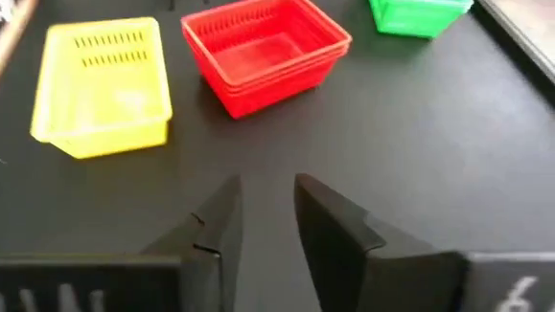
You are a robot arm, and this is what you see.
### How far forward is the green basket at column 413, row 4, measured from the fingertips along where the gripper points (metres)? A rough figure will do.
Along the tool axis, the green basket at column 413, row 4 sits beyond the tool tip by 0.35m.

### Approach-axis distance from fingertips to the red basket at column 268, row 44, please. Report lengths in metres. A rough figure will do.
Depth-wise, along the approach, the red basket at column 268, row 44 lies in front of the fingers by 0.33m.

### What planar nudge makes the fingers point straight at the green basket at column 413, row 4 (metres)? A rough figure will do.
Before approaching the green basket at column 413, row 4, the arm must first move 0.21m right and 0.08m up.

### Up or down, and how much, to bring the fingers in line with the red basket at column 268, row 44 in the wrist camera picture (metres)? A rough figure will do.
Looking through the wrist camera, the vertical separation between the gripper's forward line and the red basket at column 268, row 44 is 0.03m up.

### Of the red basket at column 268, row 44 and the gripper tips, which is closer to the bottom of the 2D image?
The gripper tips are closer to the bottom edge than the red basket at column 268, row 44.

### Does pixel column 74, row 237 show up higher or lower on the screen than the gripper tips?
Pixel column 74, row 237 is lower in the picture.

